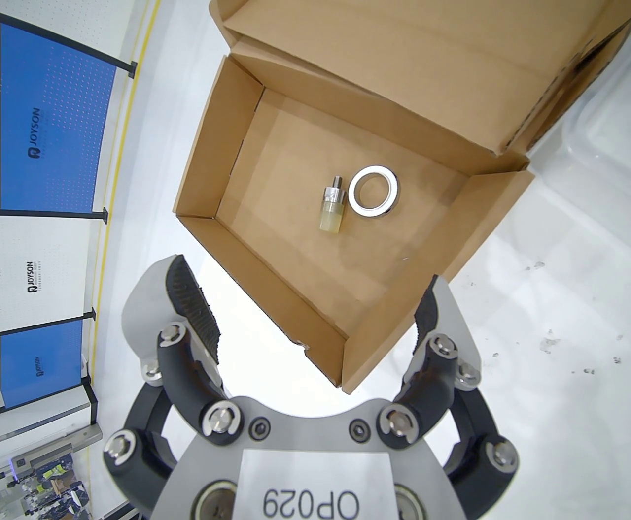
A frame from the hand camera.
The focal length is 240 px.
The distance from the small stud located at (332,209) to pixel (230,191) is 7.1 in.
From the lens, pixel (143,475) is about 2.2 in away.
distance from pixel (348,192) to pixel (143,475) is roughly 10.2 in
The small stud located at (332,209) lies at roughly 10.0 in from the camera.
Pixel (230,191) appears at a camera distance of 14.1 in.
The nearer to the camera, of pixel (348,192) and pixel (85,247), is pixel (348,192).
In camera coordinates, pixel (456,59) has a depth of 5.9 in.
The range from the camera to pixel (280,278) is 12.4 in.
